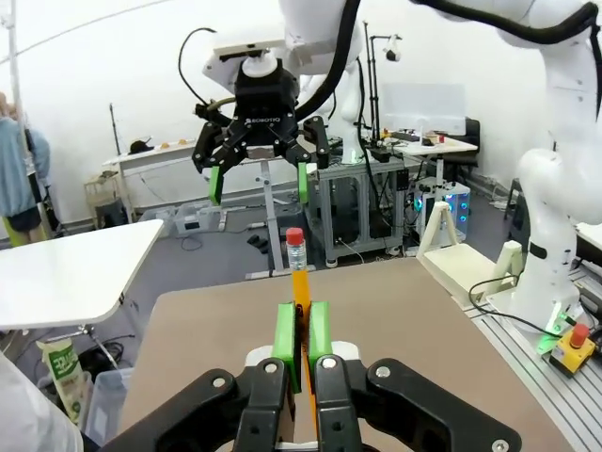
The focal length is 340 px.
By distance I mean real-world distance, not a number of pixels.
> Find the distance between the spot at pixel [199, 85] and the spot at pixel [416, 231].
8.8 feet
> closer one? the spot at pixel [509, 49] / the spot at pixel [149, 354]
the spot at pixel [149, 354]
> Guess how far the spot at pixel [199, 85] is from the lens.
11.0 feet
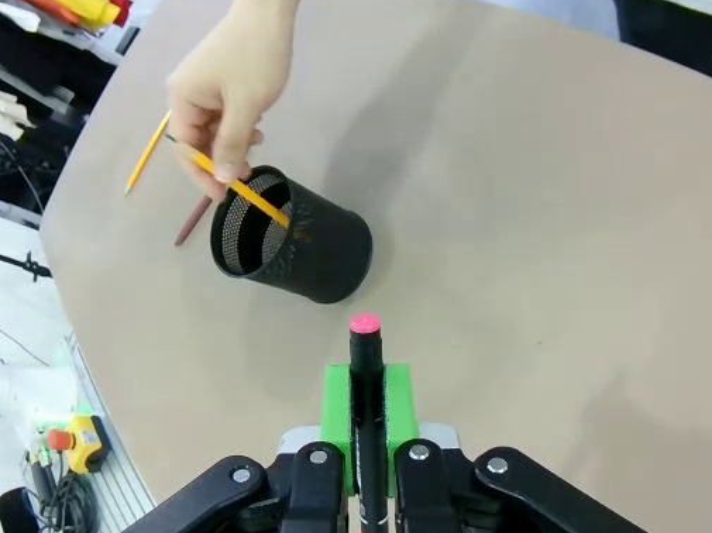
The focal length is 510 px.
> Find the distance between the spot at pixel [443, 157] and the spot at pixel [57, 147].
10.0 feet
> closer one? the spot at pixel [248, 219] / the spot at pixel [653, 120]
the spot at pixel [653, 120]
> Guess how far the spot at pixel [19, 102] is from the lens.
5.2 feet
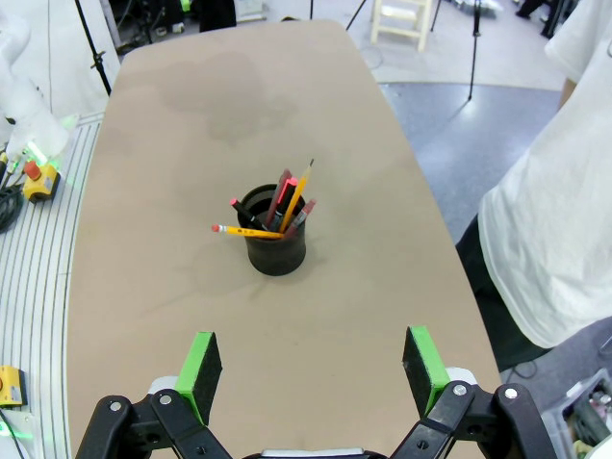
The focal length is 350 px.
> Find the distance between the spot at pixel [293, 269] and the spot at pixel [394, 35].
9.4 feet
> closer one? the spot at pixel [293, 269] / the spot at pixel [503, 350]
the spot at pixel [293, 269]
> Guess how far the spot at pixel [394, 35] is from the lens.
8.7 feet
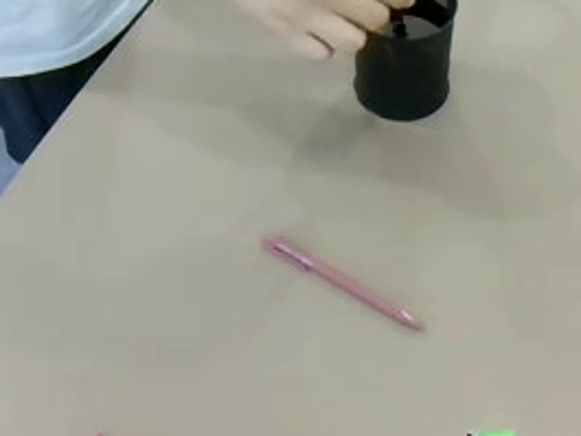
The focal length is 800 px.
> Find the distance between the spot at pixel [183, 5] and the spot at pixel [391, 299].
1.2 feet
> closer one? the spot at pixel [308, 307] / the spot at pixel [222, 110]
the spot at pixel [308, 307]
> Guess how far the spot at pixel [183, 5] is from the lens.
2.5 feet
